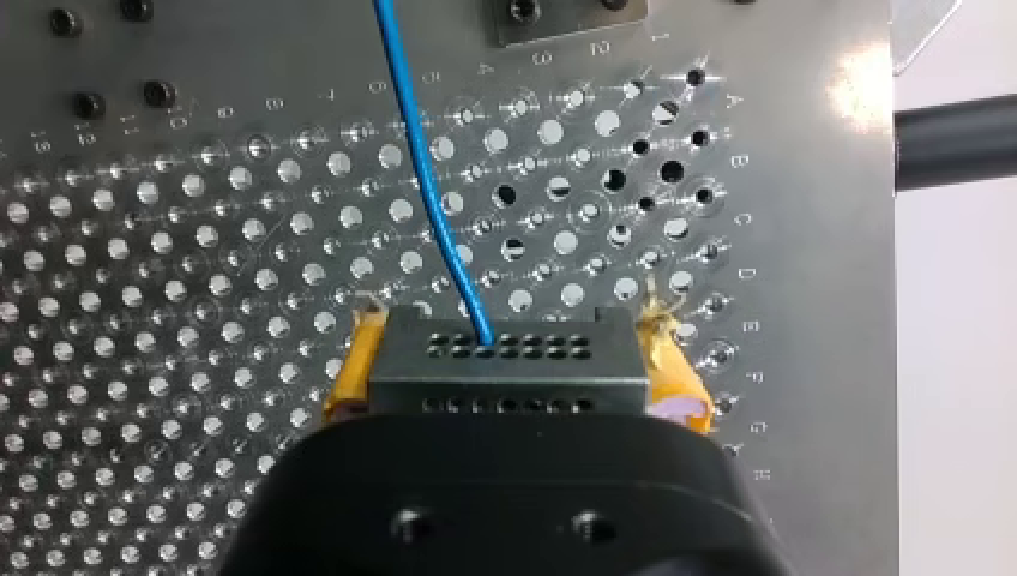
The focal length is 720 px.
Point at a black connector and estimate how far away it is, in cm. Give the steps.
Pixel: (504, 382)
Edges: (370, 358), (641, 361)
Apparent span = sqrt((641 - 370)**2 + (361 - 358)**2) = 271 px
Real span ~ 4.4 cm
Depth = focal length * real span / apparent span = 720 * 4.4 / 271 = 11.7 cm
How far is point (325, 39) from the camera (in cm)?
26.0
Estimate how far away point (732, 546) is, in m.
0.07
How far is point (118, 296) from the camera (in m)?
0.30
